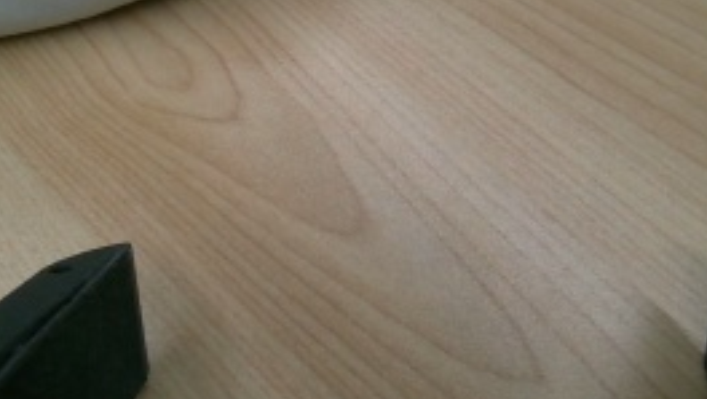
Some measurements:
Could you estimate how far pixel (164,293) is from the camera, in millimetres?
Around 103 mm.
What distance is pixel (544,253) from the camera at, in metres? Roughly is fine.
Around 0.11 m.
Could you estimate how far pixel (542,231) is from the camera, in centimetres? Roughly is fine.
Around 11 cm.
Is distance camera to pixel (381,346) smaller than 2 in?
No.
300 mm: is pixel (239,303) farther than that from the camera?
No.
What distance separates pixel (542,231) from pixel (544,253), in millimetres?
Around 4 mm.
